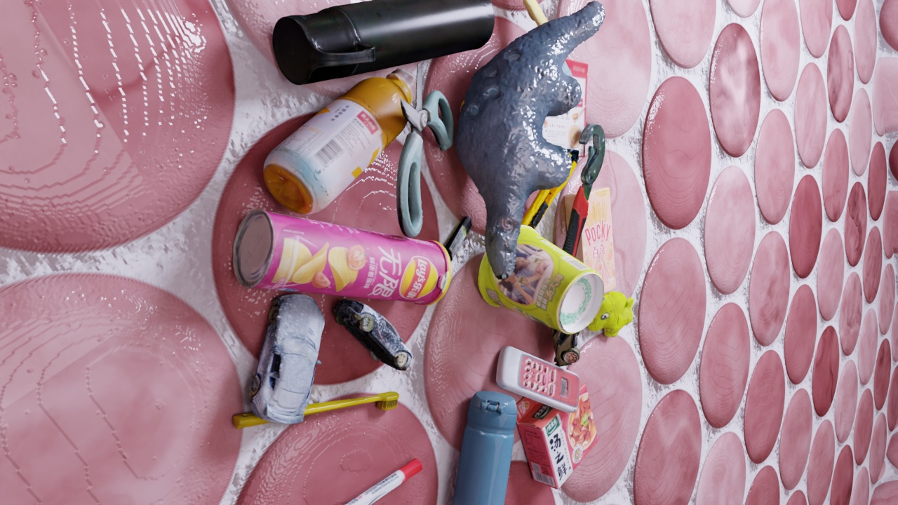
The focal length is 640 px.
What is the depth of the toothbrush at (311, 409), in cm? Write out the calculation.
Edge pixels: (232, 422), (398, 397)
Physical span across the line of sight ≈ 16.8 cm
Span in the image = sqrt((398 - 232)^2 + (422 - 397)^2) = 168 px
Depth = focal length * physical span / span in the image = 640 * 16.8 / 168 = 64.0 cm
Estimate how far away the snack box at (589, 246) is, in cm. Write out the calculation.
Edge pixels: (597, 189), (605, 292)
Physical span across the line of sight ≈ 15.4 cm
Span in the image = sqrt((605 - 597)^2 + (292 - 189)^2) = 103 px
Depth = focal length * physical span / span in the image = 640 * 15.4 / 103 = 95.7 cm
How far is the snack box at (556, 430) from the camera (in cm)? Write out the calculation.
Edge pixels: (584, 385), (555, 488)
Physical span across the line of sight ≈ 15.1 cm
Span in the image = sqrt((584 - 555)^2 + (488 - 385)^2) = 107 px
Depth = focal length * physical span / span in the image = 640 * 15.1 / 107 = 90.3 cm
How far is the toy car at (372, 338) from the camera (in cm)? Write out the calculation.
Edge pixels: (339, 300), (409, 366)
Physical span across the line of sight ≈ 9.9 cm
Span in the image = sqrt((409 - 339)^2 + (366 - 300)^2) = 96 px
Depth = focal length * physical span / span in the image = 640 * 9.9 / 96 = 66.0 cm
